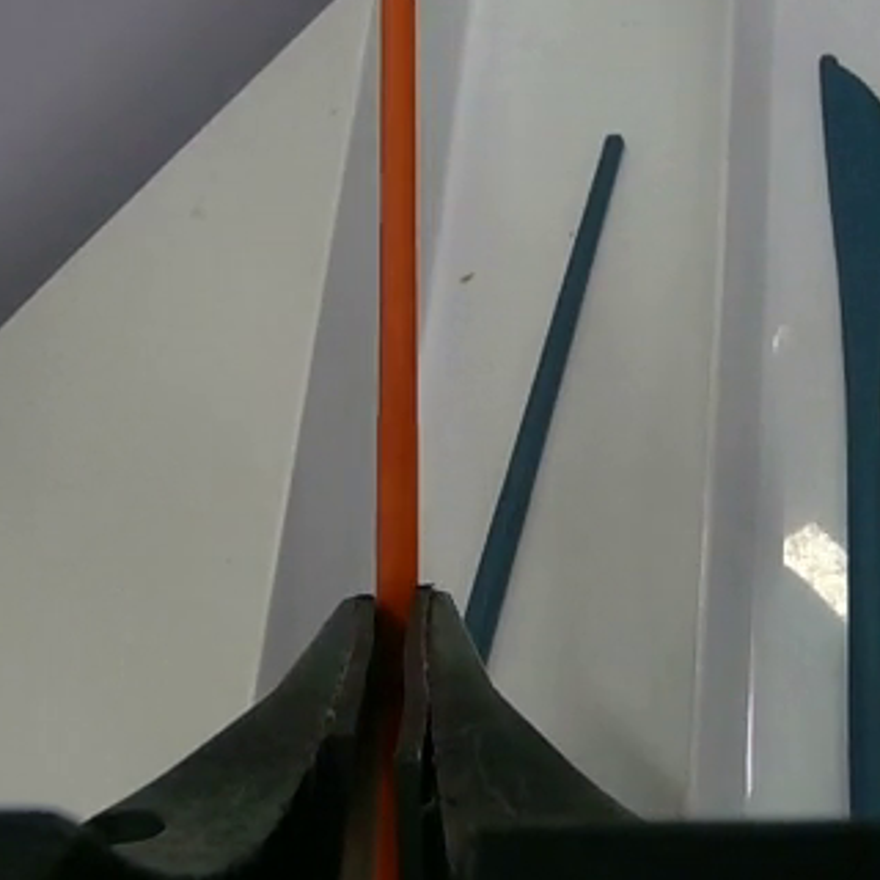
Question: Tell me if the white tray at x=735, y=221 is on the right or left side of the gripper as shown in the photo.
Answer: right

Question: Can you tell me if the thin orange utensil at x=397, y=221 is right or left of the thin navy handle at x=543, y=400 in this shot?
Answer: left

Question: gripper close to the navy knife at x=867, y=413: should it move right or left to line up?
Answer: right

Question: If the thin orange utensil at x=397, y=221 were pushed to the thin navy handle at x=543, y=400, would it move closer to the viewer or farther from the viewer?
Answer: farther

